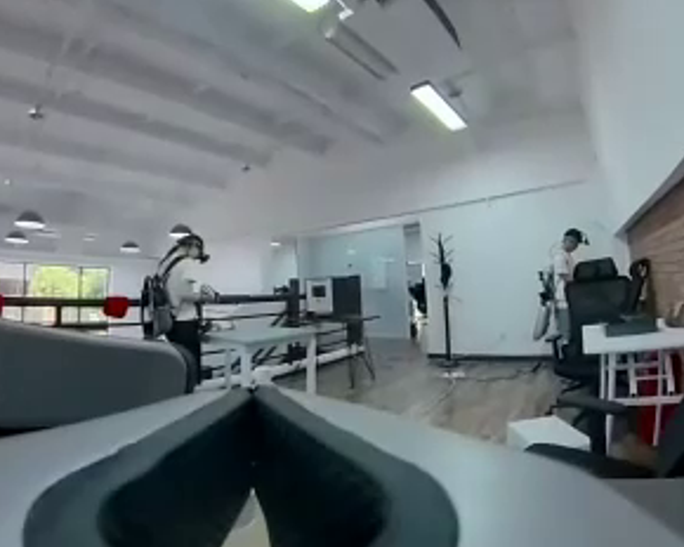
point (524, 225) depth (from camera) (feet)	14.9
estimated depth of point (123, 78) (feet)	10.1
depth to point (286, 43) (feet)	9.9
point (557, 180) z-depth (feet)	14.0
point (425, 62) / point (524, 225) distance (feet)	9.0
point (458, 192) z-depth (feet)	16.4
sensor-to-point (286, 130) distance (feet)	17.1
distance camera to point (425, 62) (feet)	8.6
